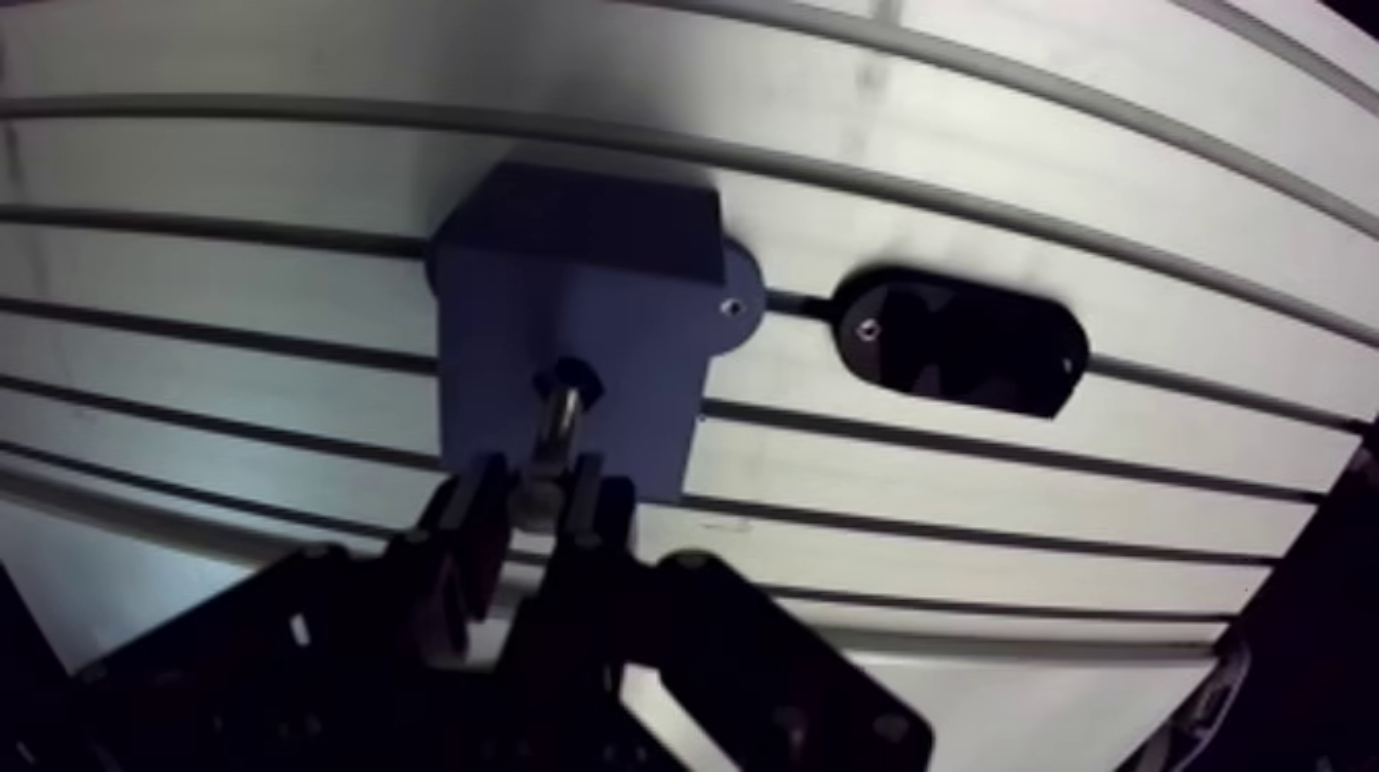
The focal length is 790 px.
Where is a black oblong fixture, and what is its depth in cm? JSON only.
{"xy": [967, 345], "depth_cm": 26.8}
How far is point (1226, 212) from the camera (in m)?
0.24
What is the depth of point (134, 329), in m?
0.29
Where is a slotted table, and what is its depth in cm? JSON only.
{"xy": [247, 267], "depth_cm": 27.1}
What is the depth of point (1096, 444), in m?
0.31
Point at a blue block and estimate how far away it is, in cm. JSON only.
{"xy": [614, 309], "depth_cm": 20.2}
